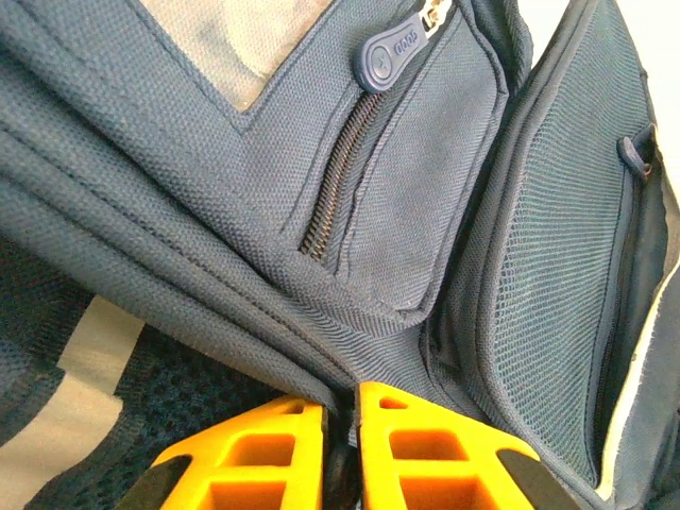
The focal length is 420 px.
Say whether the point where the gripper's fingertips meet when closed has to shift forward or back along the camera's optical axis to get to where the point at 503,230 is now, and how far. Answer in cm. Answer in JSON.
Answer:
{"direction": "forward", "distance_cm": 3.8}

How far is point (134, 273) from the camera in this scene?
7.0 centimetres

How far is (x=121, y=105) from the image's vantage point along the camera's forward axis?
0.214ft

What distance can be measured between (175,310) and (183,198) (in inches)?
0.78

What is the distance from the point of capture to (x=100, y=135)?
6.6 cm

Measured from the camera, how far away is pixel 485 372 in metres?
0.120

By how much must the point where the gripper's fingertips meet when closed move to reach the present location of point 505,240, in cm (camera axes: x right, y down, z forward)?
(5.1, -3.9, 3.7)

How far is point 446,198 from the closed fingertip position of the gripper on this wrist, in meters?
0.073

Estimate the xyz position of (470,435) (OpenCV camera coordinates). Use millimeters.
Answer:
(22, 29, 67)

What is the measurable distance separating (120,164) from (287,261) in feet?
0.116

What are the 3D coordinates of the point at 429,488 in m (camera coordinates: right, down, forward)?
(0.013, 0.033, 0.059)

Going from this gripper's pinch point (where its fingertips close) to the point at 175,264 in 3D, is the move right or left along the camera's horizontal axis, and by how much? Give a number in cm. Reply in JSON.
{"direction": "left", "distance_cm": 3.0}

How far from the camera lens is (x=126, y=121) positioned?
0.215 feet

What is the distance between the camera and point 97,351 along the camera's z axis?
8.7cm

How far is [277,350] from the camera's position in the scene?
86 mm

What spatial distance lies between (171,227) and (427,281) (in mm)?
76

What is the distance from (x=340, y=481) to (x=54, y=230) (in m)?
0.062

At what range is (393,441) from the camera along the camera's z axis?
0.071 m

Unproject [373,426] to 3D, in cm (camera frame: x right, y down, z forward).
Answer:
(0.6, 2.9, 7.0)

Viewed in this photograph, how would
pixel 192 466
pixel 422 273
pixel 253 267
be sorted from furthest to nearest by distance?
pixel 422 273 > pixel 253 267 > pixel 192 466

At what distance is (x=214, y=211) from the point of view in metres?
0.076

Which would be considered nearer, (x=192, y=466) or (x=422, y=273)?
(x=192, y=466)

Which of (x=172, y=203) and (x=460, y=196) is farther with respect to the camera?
(x=460, y=196)

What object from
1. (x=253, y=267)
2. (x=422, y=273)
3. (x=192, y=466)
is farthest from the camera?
(x=422, y=273)

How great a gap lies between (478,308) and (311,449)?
0.252ft

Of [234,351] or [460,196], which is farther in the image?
[460,196]

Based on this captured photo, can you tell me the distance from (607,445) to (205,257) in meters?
0.171
